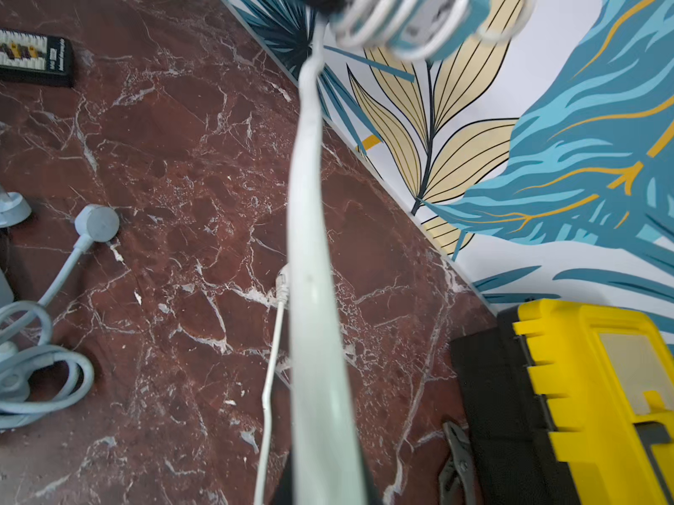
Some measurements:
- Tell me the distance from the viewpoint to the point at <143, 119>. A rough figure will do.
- approx. 38 centimeters
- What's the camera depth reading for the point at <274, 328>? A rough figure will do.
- approx. 34 centimeters
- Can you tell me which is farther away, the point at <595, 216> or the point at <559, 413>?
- the point at <595, 216>
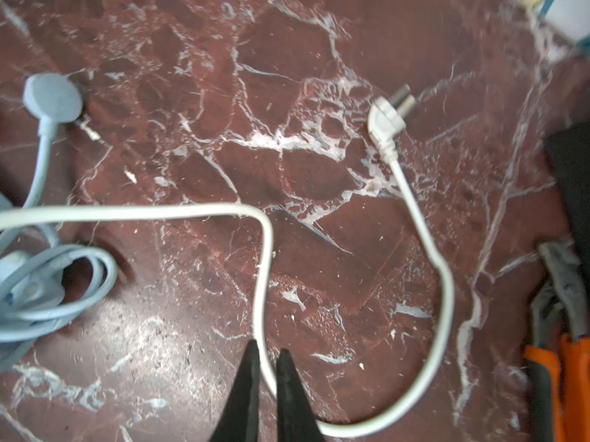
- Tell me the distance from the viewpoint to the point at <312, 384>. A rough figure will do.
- approx. 23 centimeters
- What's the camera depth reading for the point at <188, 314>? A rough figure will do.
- approx. 21 centimeters
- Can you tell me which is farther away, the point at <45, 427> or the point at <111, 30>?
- the point at <111, 30>
